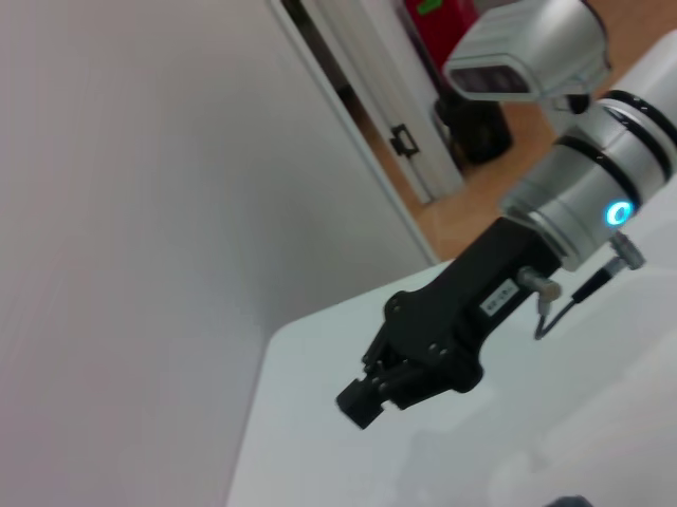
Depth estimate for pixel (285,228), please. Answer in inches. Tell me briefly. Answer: The camera is separated from pixel (285,228) by 33.0 in.
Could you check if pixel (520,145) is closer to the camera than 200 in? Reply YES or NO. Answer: YES
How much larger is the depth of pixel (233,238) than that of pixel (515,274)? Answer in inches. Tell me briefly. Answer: The extra depth of pixel (233,238) over pixel (515,274) is 15.7 in.
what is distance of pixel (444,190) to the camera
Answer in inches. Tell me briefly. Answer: The distance from the camera to pixel (444,190) is 79.8 in.
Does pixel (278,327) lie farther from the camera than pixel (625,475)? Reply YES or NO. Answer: YES
